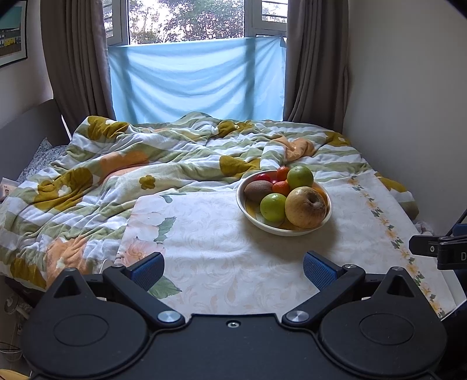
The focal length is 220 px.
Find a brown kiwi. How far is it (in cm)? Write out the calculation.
Location: (255, 190)
Edges: (247, 198), (268, 181)
Span in the image = √((268 - 247)² + (198 - 181)²) = 27 px
Physical span ≈ 5.5 cm
Distance = focal length × physical span / span in the image = 220 × 5.5 / 27 = 44.8 cm
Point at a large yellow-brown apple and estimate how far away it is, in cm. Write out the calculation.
Location: (305, 206)
Edges: (305, 186), (305, 228)
Span in the image = 228 - 186 = 42 px
Physical span ≈ 6.9 cm
Distance = focal length × physical span / span in the image = 220 × 6.9 / 42 = 36.1 cm
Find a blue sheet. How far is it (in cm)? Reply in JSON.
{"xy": [232, 78], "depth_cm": 138.9}
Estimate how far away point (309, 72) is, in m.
1.210
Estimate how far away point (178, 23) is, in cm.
109.2
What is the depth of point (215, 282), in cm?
32.1
